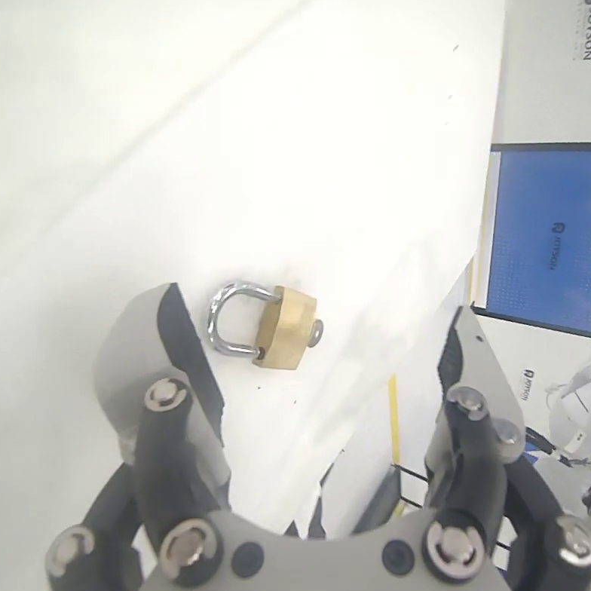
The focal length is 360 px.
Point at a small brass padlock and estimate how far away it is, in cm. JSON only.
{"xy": [288, 329], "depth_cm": 19.6}
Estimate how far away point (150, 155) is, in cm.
12.7
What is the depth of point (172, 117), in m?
0.130
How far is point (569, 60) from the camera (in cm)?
208.1
